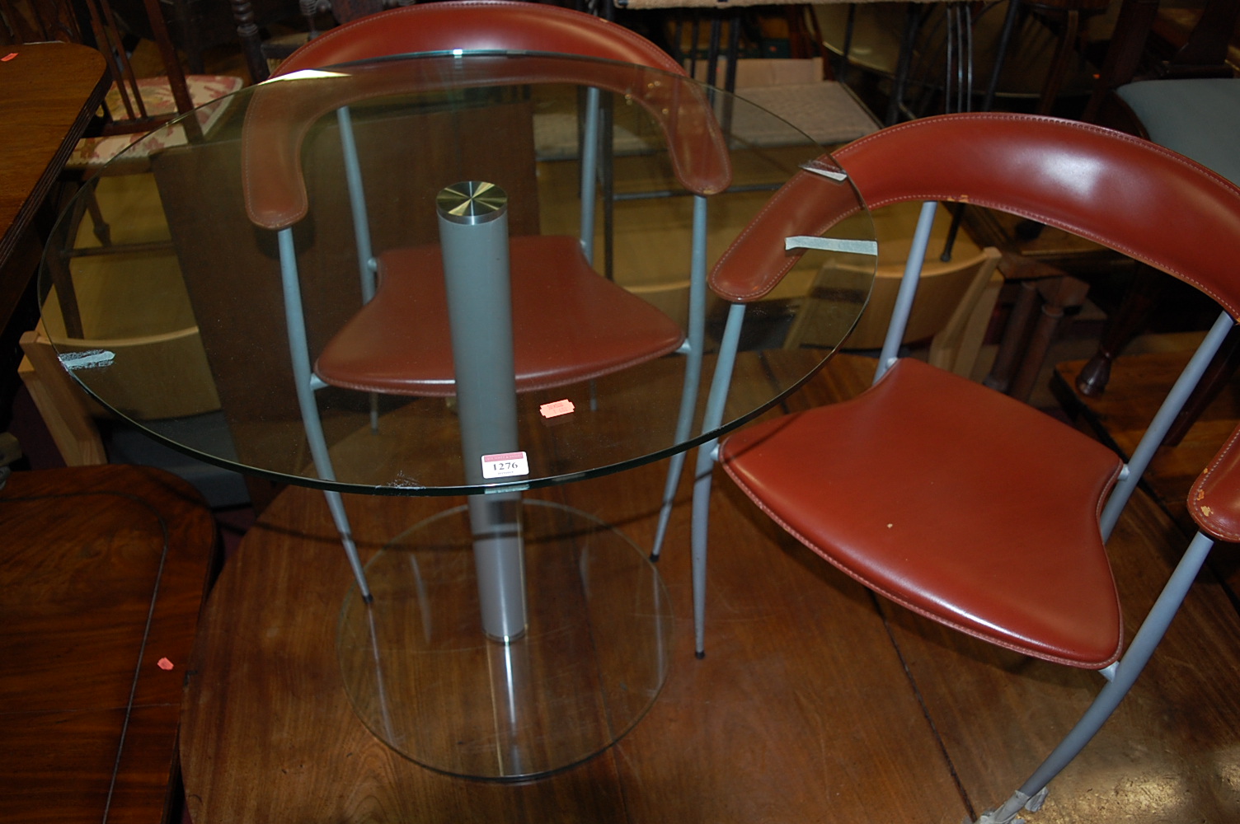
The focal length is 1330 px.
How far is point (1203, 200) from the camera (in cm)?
133.8
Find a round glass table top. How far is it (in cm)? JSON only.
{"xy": [374, 213], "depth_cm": 149.4}
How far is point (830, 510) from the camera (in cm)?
136.6
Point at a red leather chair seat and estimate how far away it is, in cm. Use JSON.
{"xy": [920, 496], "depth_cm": 138.8}
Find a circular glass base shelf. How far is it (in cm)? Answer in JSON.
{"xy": [514, 679], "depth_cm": 159.7}
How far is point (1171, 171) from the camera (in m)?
1.357
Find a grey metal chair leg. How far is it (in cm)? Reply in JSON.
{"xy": [1111, 689], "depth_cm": 128.5}
